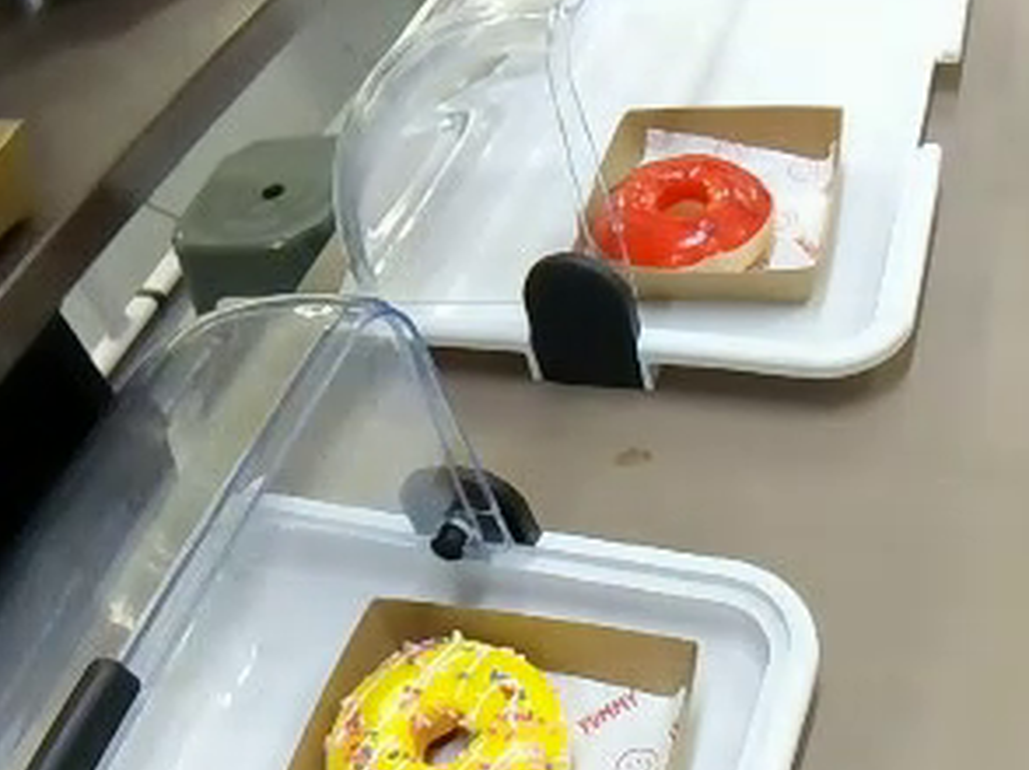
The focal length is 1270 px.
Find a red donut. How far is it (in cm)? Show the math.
Pixel: (684, 215)
Edge pixels: (610, 211), (771, 211)
Span in pixels = 771 - 610 = 161 px
Real span ≈ 8.4 cm
Depth = focal length * real span / span in pixels = 1270 * 8.4 / 161 = 66.3 cm
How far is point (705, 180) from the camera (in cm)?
65.9
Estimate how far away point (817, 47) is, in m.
0.773
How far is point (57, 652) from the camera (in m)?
0.522
